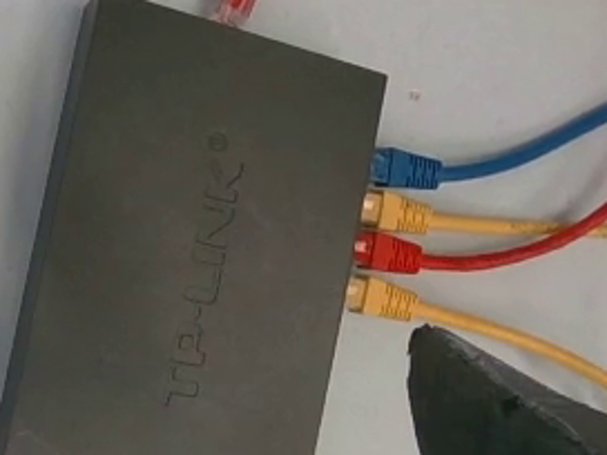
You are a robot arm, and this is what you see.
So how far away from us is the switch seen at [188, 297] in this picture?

approx. 261 millimetres

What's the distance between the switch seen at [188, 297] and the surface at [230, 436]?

approx. 45 millimetres

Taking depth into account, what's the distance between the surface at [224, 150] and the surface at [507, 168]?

approx. 123 millimetres

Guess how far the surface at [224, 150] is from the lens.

approx. 266 millimetres

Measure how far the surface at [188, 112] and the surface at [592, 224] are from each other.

approx. 168 millimetres

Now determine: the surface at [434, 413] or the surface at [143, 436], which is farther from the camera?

the surface at [143, 436]

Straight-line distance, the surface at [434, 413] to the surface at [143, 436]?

approx. 136 millimetres

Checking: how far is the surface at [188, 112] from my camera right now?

approx. 260 millimetres

